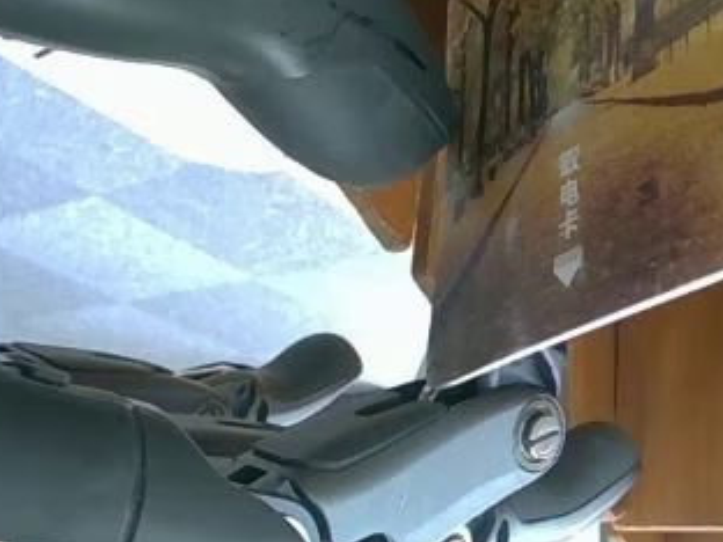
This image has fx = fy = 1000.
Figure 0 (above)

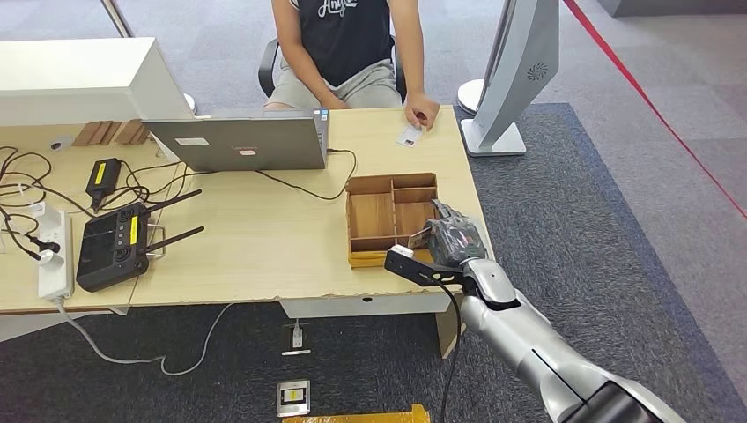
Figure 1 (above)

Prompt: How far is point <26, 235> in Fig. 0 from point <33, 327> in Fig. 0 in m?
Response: 0.79 m

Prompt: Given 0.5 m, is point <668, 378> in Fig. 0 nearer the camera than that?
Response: yes

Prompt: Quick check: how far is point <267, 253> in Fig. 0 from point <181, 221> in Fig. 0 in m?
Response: 0.23 m

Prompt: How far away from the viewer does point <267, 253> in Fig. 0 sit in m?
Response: 2.50 m

